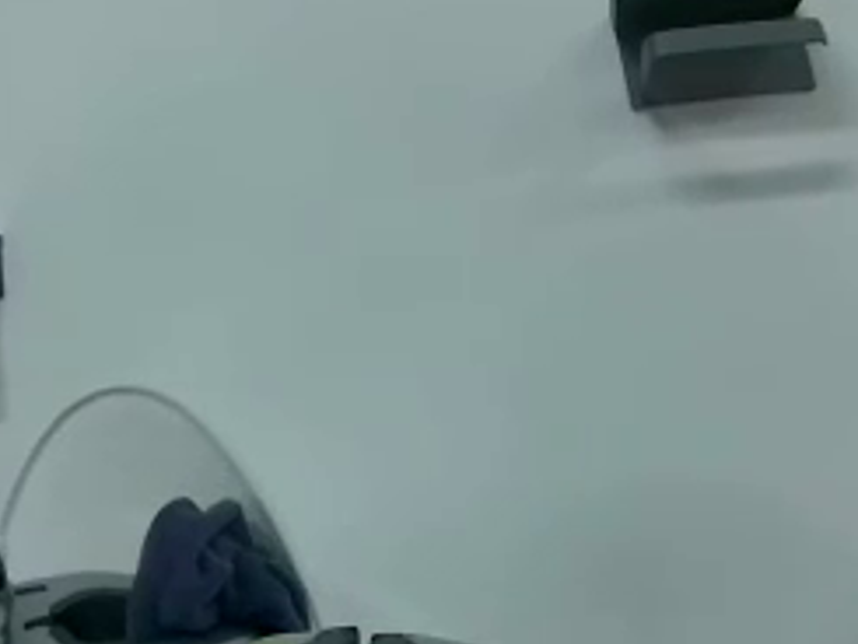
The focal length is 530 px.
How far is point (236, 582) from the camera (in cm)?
21.5
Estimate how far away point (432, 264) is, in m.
0.499
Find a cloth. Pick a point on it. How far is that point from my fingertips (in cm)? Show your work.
Where the fingertips would meet: pixel (337, 623), depth ≈ 10.7 cm
Cloth: pixel (201, 575), depth ≈ 20.7 cm
Ahead = object depth - fingertip depth = 20.7 - 10.7 = 10.0 cm
Right of the fingertips ≈ -6.3 cm
Down from the fingertips ≈ 3.0 cm
Straight-line distance = √(ahead² + right² + down²) = √(10.0² + (-6.3)² + 3.0²) = 12.2 cm
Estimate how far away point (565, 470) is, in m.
0.467
